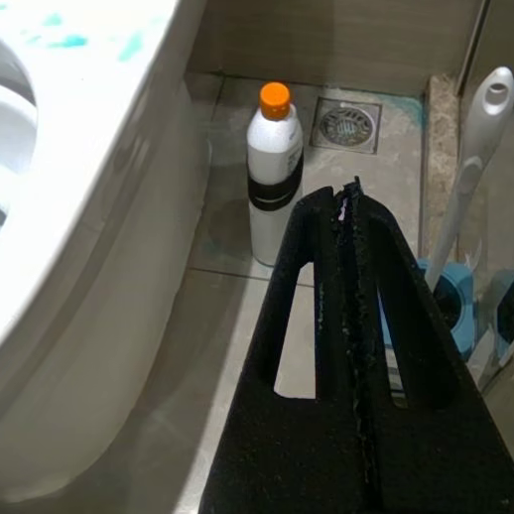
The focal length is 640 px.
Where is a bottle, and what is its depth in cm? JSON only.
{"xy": [276, 139], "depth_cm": 66.3}
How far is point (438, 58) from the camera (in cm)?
96.3
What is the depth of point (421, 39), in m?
0.941
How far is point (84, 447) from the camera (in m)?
0.675
